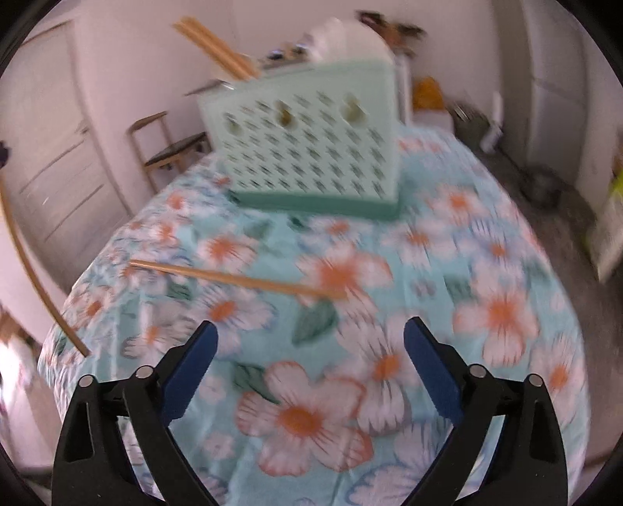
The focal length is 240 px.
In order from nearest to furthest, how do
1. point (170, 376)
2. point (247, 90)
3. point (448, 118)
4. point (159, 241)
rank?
point (170, 376) → point (247, 90) → point (159, 241) → point (448, 118)

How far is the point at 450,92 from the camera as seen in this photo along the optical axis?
1392 mm

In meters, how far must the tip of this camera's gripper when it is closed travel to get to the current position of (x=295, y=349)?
0.020

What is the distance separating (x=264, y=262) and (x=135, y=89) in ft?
6.174

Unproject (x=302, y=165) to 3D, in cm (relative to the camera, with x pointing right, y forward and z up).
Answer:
(-0.6, 21.3, 8.6)

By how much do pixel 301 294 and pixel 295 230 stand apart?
0.249 ft

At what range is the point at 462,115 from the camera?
1.326 metres

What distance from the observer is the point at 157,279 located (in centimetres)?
19.5

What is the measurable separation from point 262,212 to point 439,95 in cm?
193.1

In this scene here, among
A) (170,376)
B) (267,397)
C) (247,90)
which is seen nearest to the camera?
(170,376)

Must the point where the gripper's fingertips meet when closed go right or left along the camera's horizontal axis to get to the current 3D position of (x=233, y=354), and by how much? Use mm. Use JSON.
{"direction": "left", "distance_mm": 48}

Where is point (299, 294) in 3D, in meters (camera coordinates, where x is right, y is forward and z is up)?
(-0.006, 0.163, -0.025)

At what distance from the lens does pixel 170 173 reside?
5.078ft

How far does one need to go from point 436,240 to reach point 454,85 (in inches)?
84.61

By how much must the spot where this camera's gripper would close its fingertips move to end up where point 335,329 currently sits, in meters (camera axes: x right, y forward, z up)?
(0.015, 0.011, -0.007)

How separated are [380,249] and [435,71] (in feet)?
7.089

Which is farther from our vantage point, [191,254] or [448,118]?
[448,118]

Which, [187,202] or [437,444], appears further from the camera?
[187,202]

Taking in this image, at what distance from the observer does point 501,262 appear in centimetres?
14.5

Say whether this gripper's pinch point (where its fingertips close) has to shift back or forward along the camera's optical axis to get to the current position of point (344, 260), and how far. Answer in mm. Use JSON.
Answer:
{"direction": "forward", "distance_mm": 51}

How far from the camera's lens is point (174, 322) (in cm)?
15.5

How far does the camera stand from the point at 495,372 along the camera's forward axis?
0.308 ft

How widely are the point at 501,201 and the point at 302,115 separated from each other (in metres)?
0.231

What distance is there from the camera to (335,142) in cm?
18.4

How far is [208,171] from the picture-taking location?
1.144 feet

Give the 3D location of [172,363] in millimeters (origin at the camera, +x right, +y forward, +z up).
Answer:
(-50, 72, -39)

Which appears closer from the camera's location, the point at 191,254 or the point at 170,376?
the point at 170,376
